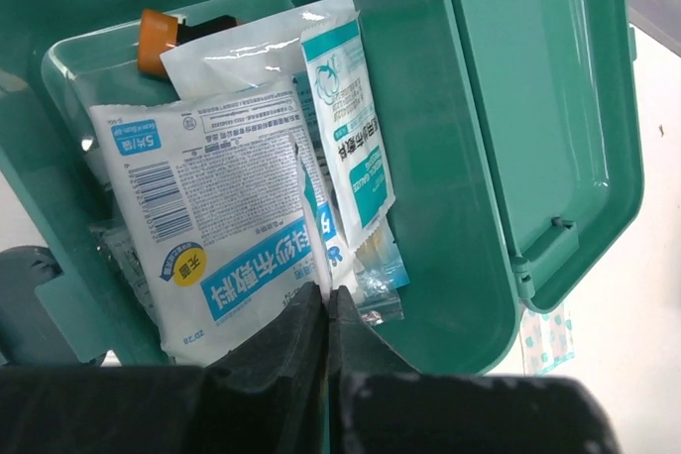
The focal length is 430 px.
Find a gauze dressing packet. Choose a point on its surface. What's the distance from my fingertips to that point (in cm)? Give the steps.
Where the fingertips would meet: pixel (329, 290), depth ~ 14.9 cm
Gauze dressing packet: pixel (198, 154), depth ~ 16.9 cm
Forward = object depth - fingertip depth = 16.9 - 14.9 = 2.0 cm
Right of the fingertips ~ -5.2 cm
Down from the fingertips ~ -5.1 cm
Straight-line distance = sqrt(forward**2 + right**2 + down**2) = sqrt(2.0**2 + (-5.2)**2 + (-5.1)**2) = 7.6 cm
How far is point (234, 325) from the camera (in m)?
0.177
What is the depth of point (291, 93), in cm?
18.9
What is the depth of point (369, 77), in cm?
21.3
